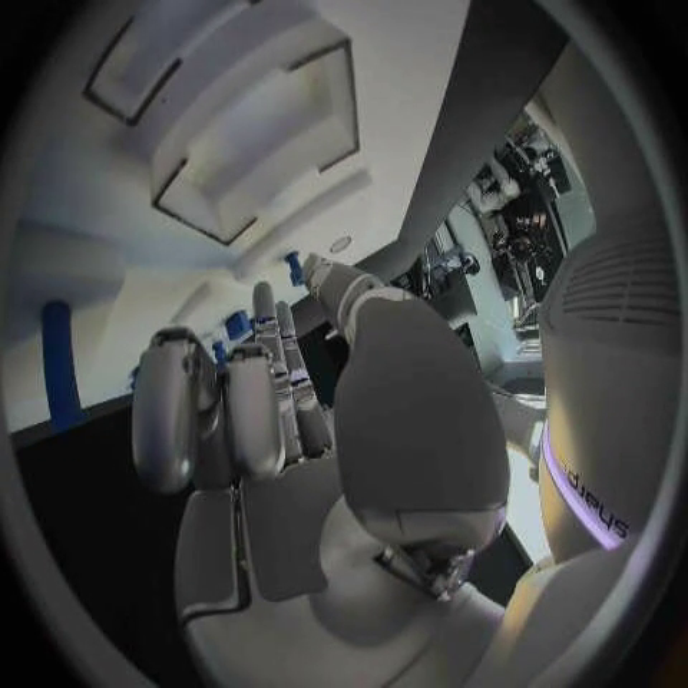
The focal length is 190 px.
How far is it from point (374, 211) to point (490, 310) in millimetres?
3225

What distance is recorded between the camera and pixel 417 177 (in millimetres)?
129

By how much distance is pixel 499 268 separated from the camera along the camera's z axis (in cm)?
219.1

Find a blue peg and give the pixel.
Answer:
(58, 366)

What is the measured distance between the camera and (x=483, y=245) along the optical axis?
2256 millimetres

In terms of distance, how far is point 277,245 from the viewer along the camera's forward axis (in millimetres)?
118

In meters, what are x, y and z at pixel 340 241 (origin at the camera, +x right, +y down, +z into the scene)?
(0.001, -0.074, 0.165)

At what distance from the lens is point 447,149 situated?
4.22 inches

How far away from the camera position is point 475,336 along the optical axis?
2527 millimetres

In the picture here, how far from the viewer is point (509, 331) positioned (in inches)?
92.86

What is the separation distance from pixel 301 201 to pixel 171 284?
0.294 ft

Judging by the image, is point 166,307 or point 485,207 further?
point 485,207

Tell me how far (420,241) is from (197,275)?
1.202 feet

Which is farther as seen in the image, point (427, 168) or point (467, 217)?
point (467, 217)

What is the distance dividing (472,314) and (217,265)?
164.4 centimetres

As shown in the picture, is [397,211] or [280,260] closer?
[280,260]

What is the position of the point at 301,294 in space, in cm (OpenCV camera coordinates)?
(-5.1, -5.4, 25.5)

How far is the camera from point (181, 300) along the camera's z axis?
0.108m
